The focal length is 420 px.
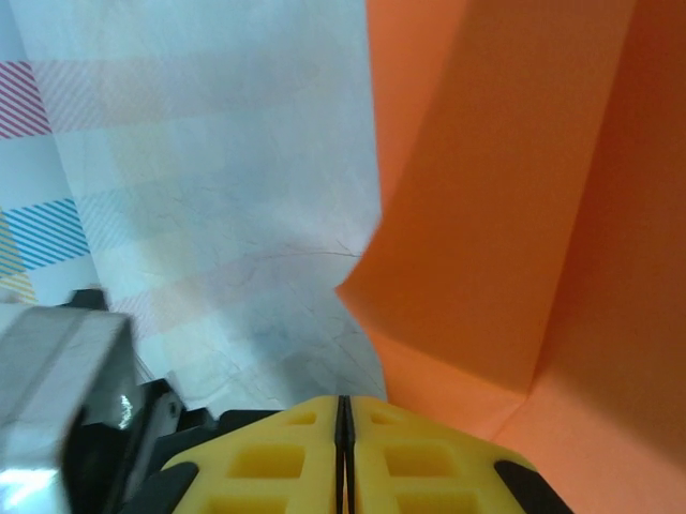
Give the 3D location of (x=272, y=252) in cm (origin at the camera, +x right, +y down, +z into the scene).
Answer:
(-2.7, -0.3, 17.4)

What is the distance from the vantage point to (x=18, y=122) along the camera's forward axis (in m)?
0.53

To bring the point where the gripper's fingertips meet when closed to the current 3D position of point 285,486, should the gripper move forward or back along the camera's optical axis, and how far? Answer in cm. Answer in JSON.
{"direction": "back", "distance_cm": 3.5}

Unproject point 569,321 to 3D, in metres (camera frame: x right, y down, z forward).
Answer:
(0.047, 0.013, 0.086)

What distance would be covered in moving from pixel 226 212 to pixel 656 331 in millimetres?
167

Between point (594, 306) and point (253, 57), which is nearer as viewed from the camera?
point (594, 306)

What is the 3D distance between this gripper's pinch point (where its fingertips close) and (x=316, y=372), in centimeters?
8.6

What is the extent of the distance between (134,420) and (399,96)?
139 mm

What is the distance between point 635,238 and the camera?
71 mm

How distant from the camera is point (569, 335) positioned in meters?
0.09

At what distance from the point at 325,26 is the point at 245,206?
0.284 feet

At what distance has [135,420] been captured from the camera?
14.9 cm

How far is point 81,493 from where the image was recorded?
9.7cm

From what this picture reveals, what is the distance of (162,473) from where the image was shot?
0.199ft

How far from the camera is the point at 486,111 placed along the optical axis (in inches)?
3.33

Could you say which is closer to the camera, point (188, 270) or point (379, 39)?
point (379, 39)

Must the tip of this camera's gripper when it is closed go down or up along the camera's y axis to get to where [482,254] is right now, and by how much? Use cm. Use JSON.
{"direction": "up", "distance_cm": 3.6}

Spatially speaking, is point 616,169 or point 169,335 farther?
point 169,335

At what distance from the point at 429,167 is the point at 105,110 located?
0.29m

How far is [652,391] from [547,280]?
0.03 metres

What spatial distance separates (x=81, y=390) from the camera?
8.5 cm

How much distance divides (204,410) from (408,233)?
12.8 cm

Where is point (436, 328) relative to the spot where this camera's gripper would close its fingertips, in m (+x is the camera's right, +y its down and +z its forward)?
(0.025, -0.016, 0.022)

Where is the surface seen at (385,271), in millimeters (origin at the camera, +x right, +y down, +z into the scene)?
(14, 4, 123)

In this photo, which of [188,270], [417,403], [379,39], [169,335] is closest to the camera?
[379,39]

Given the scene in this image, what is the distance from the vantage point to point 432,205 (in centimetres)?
10.2

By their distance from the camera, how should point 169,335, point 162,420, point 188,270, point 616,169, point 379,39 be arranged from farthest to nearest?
point 169,335 > point 188,270 > point 162,420 > point 379,39 > point 616,169
